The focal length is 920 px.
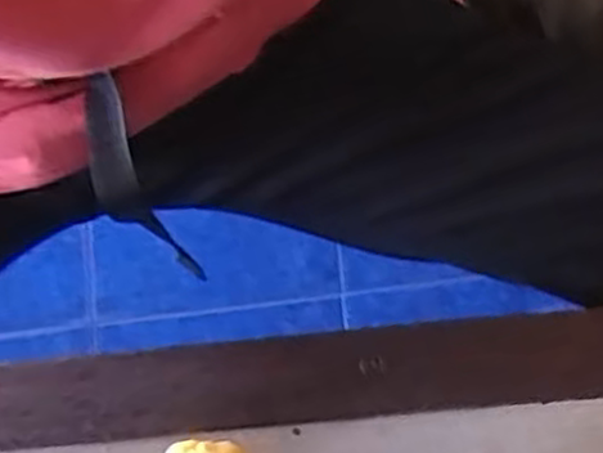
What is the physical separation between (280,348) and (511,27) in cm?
31.3

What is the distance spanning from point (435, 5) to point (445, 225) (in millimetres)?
156

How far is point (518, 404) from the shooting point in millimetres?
355

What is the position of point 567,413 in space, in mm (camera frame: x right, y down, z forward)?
(106, 74, 352)

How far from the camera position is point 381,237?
54.8cm

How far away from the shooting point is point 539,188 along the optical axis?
21.03 inches

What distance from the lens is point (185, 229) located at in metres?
1.114

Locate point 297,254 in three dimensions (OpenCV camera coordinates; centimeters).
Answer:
(-0.2, 3.4, 111.6)

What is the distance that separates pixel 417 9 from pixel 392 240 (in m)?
0.161

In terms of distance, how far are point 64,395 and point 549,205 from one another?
295mm

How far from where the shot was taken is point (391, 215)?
1.806 ft

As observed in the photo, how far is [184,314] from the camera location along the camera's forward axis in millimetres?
1086

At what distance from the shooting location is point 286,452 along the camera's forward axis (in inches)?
14.30

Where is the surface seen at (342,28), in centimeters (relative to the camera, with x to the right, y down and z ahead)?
(2.8, -12.7, 60.1)

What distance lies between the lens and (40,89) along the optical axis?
48.7 cm

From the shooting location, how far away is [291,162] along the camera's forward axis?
1.853ft

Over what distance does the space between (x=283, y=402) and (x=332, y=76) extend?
0.283 m

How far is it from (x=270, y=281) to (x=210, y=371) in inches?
28.93
